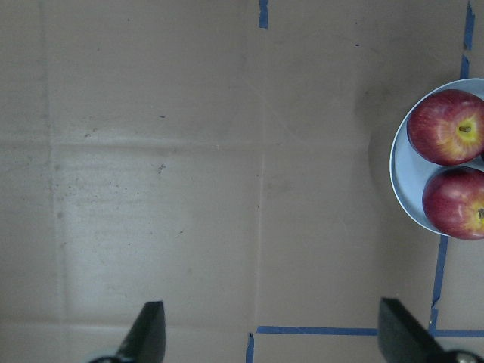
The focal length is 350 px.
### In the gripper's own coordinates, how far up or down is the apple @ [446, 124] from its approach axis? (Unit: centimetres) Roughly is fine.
10 up

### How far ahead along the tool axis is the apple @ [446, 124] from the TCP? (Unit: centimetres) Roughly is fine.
20

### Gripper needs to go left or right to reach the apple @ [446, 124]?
right

